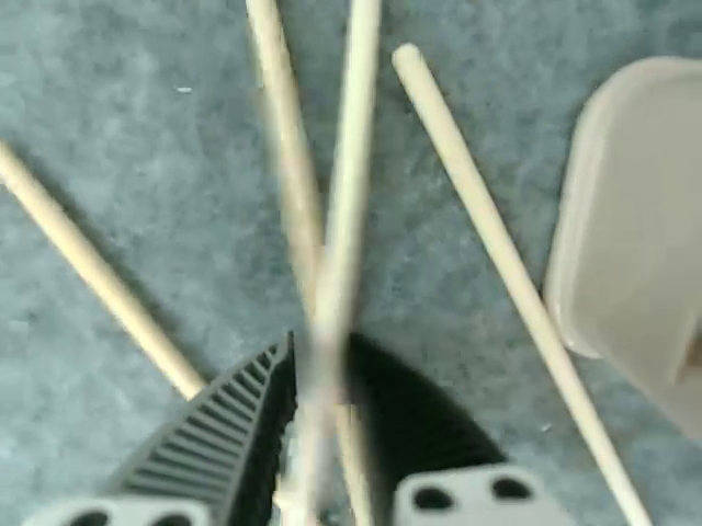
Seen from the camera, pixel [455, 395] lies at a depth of 5.3 in.
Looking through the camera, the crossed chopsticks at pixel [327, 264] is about 4.7 in away.
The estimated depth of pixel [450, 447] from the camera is 3.4 in.
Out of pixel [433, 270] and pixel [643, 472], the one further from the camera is pixel [643, 472].
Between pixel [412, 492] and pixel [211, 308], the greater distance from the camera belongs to pixel [211, 308].
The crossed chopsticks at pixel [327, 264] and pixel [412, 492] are 2.3 in apart.
